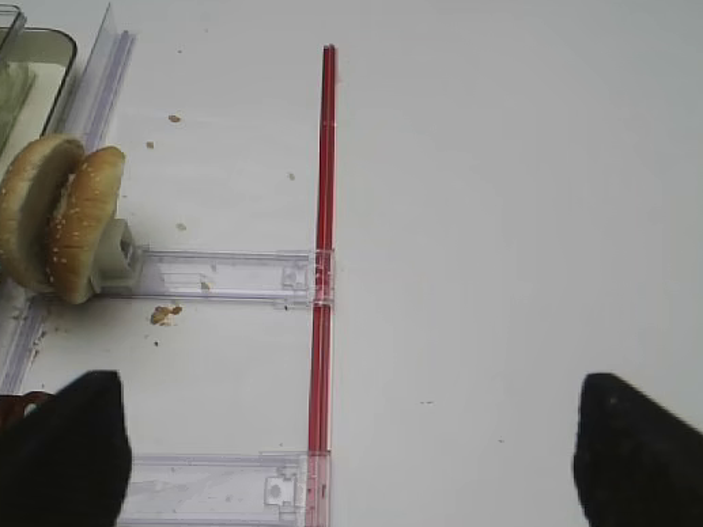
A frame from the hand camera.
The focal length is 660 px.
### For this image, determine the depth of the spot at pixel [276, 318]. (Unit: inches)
Its depth is about 15.1 in.

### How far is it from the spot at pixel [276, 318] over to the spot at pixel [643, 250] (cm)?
Estimated: 22.9 cm.

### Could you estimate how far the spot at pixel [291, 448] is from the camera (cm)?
Its depth is about 34.6 cm.

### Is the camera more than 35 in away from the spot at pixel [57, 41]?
No.

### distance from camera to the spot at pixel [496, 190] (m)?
Approximately 0.434 m.

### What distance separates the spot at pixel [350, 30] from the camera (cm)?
The camera is 52.2 cm from the spot at pixel [350, 30].

